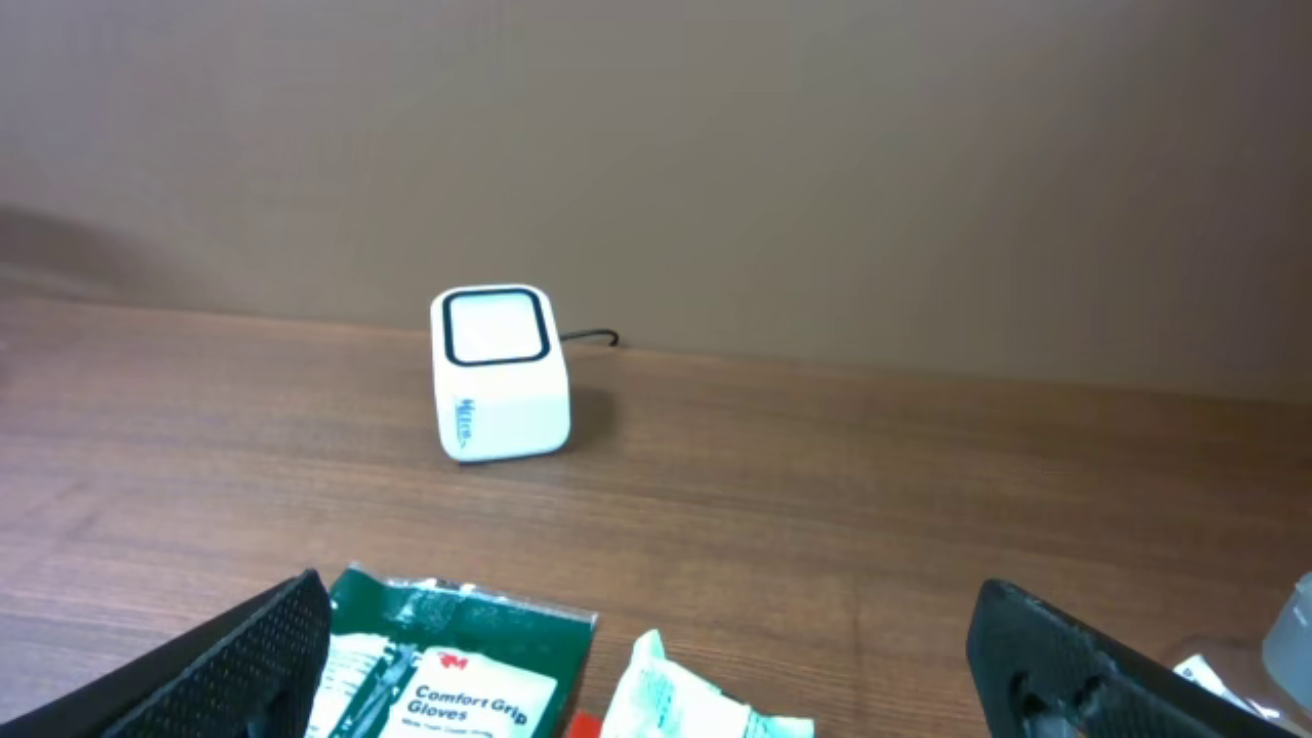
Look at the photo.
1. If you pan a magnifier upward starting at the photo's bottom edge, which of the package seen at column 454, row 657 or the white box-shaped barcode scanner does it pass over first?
the package
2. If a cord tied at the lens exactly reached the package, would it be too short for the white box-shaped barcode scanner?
yes
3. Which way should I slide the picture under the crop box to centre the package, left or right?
right
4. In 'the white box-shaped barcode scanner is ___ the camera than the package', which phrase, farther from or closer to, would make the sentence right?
farther from
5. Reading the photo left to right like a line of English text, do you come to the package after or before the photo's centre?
before
